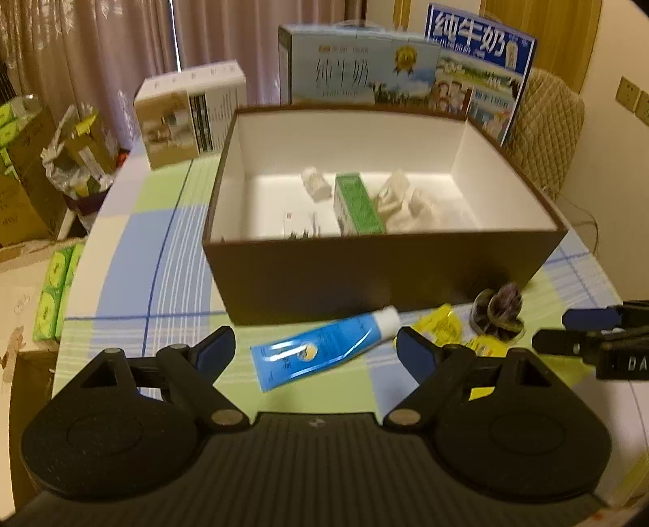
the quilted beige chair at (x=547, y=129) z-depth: 639 mm
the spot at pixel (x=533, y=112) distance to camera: 594 mm
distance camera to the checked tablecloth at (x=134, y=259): 336 mm
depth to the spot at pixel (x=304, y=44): 382 mm
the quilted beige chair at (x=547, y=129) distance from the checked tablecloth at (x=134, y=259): 1029 mm
